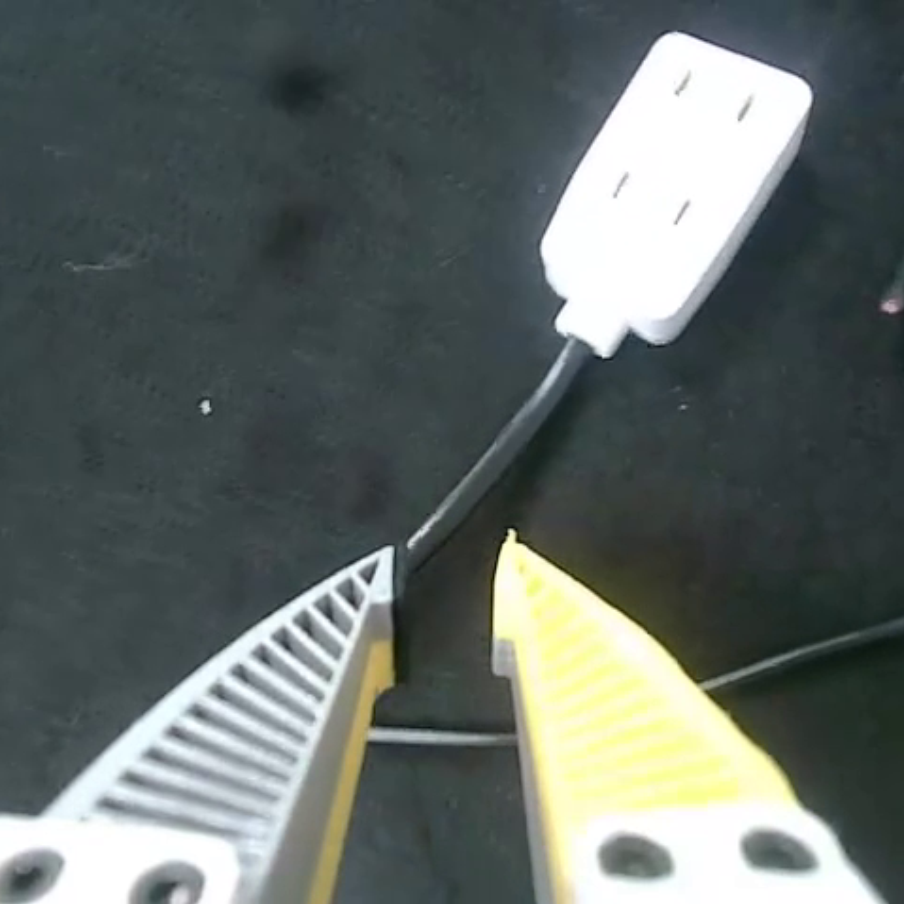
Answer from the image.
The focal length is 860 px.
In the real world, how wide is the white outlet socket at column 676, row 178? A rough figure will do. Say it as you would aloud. three centimetres
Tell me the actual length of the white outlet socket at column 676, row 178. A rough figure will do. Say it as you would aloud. six centimetres
